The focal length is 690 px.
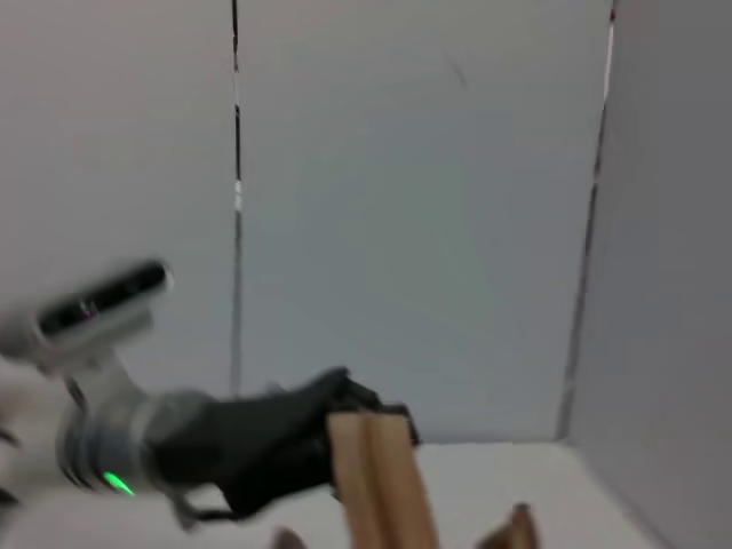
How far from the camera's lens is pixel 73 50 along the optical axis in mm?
681

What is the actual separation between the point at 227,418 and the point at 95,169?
19.04 inches

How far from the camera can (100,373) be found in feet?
1.179

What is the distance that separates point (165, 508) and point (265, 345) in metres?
0.204

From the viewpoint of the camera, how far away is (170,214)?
736mm

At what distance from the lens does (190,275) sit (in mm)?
755

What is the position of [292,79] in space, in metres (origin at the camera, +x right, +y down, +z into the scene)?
(-0.084, -0.204, 0.718)

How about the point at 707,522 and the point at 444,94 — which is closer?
the point at 707,522

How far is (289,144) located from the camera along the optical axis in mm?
735

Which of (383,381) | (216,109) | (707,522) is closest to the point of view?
(707,522)

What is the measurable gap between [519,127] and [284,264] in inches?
11.81

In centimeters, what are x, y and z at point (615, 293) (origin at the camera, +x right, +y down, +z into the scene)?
(26.4, 1.9, 75.9)

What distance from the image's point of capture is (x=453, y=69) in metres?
0.736

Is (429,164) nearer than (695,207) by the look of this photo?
No

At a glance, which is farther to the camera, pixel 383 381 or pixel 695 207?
pixel 383 381

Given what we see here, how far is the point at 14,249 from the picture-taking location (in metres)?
0.720

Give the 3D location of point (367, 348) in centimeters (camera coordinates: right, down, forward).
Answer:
(-0.7, 8.4, 80.8)

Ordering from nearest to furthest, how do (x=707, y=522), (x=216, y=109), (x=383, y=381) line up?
(x=707, y=522)
(x=216, y=109)
(x=383, y=381)

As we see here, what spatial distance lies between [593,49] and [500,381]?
1.282 feet

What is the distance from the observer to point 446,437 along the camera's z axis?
0.852 m

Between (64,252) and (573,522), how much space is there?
58.4cm

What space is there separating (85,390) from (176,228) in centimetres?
40.9

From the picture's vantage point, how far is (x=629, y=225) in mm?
733
